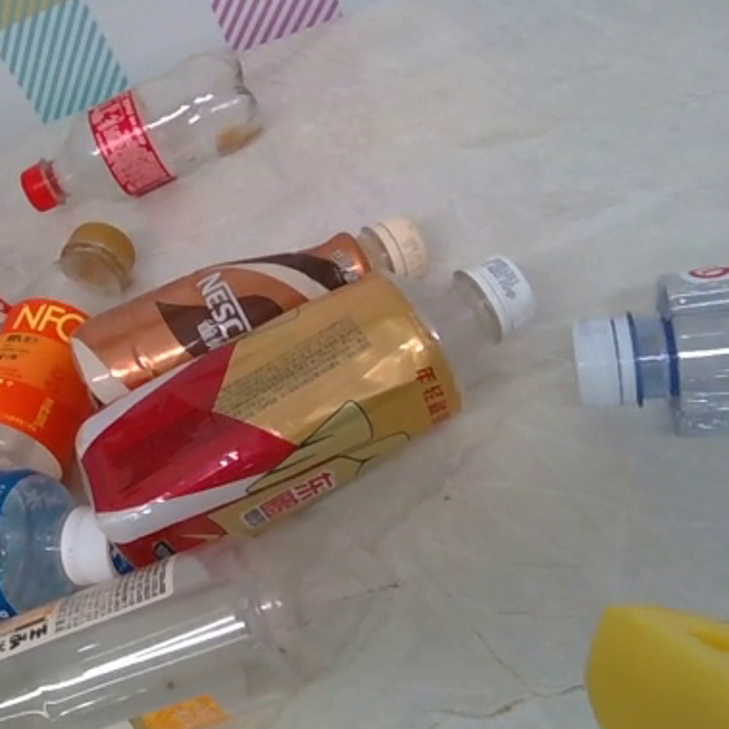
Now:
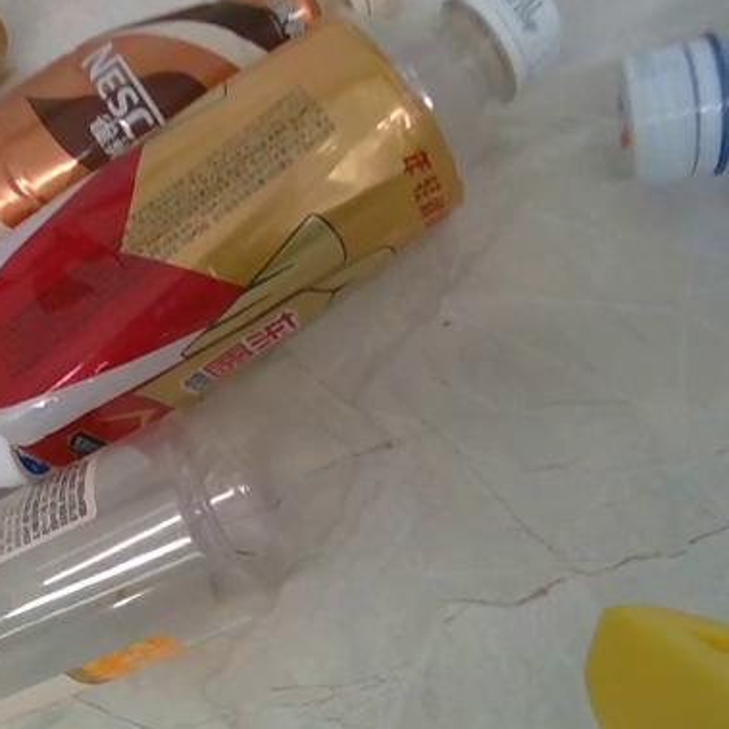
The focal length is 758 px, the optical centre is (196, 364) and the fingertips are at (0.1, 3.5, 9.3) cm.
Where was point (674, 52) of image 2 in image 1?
[604, 322]
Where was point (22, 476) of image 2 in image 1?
[110, 572]
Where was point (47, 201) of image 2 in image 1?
[159, 373]
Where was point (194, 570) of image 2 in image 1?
[244, 650]
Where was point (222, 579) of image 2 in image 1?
[258, 670]
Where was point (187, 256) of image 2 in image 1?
[259, 419]
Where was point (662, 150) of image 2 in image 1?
[597, 386]
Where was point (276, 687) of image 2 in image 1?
out of view
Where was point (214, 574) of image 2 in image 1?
[252, 665]
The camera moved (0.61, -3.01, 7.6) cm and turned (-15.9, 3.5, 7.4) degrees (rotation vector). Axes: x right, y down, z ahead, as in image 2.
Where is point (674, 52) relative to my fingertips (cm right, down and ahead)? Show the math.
Same point in image 1: (604, 322)
Lens distortion: small
Without the rotation = (604, 322) rotated by (15.9, -3.5, -7.4) degrees = (547, 55)
Parallax in x = 547 - 674 = -127 px
Pixels from centre = 547 - 196 = 351 px
Depth = (focal length * move right - pixels from centre * move ahead) / parallax = (758 * 0.61 - 351 * 7.6) / (-127) = (462.38 - 2667.6) / (-127) = -2205.22 / (-127) = 17.4 cm
Right of the camera = (x - centre x) * depth / focal length = (674 - 196) * 17.4 / 758 = 11.0 cm
Down from the camera = (y - centre y) * depth / focal length = (52 - 364) * 17.4 / 758 = -7.2 cm
Offset = (right, down, depth) - fingertips = (11.0, -7.2, 17.4) - (0.1, 3.5, 9.3) = (10.9, -10.7, 8.1) cm
If I closed now, would that point be between the fingertips? no
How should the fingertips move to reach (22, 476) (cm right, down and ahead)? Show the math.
Same point in image 1: (110, 572)
Lens distortion: small
Without the rotation = (110, 572) rotated by (15.9, -3.5, -7.4) degrees = (80, 370)
Parallax in y = 370 - 476 = -106 px
Pixels from centre = 370 - 364 = 6 px
Depth = (focal length * move down - pixels from centre * move ahead) / parallax = (758 * (-3.01) - 6 * 7.6) / (-106) = (-2281.58 - 45.6) / (-106) = -2327.18 / (-106) = 22.0 cm
Right of the camera = (x - centre x) * depth / focal length = (22 - 196) * 22.0 / 758 = -5.1 cm
Down from the camera = (y - centre y) * depth / focal length = (476 - 364) * 22.0 / 758 = 3.3 cm
Offset = (right, down, depth) - fingertips = (-5.1, 3.3, 22.0) - (0.1, 3.5, 9.3) = (-5.2, -0.2, 12.7) cm
If I closed now, would that point be between the fingertips? no
